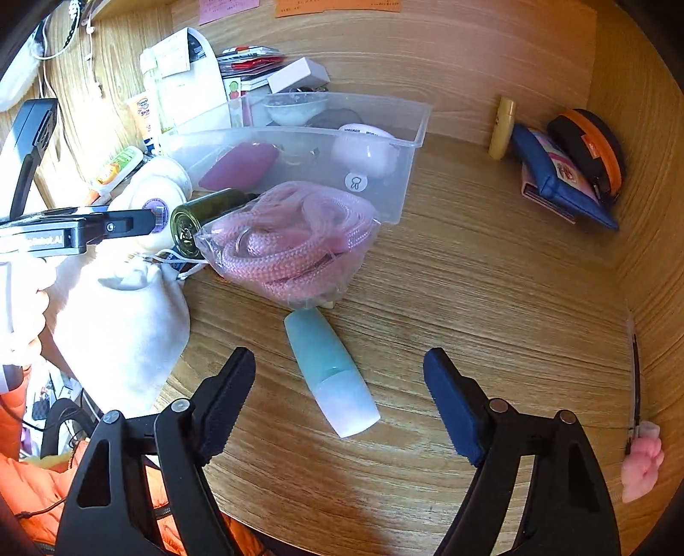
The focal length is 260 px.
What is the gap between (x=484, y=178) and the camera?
270 millimetres

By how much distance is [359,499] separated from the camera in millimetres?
89

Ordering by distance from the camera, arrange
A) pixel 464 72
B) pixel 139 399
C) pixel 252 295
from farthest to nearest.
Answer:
pixel 464 72
pixel 252 295
pixel 139 399

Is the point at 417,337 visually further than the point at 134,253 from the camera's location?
No

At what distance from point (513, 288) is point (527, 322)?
29 mm

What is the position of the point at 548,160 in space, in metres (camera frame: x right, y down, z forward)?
(0.229, -0.134, 0.194)

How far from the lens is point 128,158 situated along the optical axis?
31.4 cm

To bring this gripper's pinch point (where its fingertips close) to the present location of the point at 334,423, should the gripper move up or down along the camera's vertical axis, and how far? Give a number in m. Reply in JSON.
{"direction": "down", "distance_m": 0.026}

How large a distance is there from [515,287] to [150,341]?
235 mm

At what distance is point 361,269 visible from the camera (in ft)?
0.58

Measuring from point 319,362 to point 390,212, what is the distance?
0.13 m

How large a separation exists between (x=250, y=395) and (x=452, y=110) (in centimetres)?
44.8

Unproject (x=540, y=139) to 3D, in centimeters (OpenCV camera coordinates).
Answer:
(25.7, -18.4, 22.3)

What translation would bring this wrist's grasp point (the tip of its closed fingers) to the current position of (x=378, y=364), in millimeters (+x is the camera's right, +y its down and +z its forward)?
(20, 6, 5)

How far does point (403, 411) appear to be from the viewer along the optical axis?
0.12 metres

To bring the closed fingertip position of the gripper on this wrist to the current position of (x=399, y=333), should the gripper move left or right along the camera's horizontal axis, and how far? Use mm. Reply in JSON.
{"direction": "right", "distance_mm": 34}

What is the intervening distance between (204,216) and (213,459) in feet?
0.47

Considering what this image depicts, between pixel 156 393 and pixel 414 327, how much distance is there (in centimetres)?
14.6

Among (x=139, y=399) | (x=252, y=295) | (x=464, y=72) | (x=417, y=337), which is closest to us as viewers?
(x=139, y=399)

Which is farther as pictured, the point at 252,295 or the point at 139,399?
the point at 252,295

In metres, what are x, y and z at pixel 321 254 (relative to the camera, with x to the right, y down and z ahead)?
(-0.008, -0.015, 0.129)

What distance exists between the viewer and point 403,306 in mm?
158

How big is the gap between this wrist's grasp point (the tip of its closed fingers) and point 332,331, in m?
0.01

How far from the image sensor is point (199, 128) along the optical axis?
0.24 meters

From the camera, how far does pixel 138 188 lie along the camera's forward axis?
0.491ft

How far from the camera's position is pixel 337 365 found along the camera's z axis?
0.396ft

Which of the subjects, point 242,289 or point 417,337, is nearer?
point 417,337
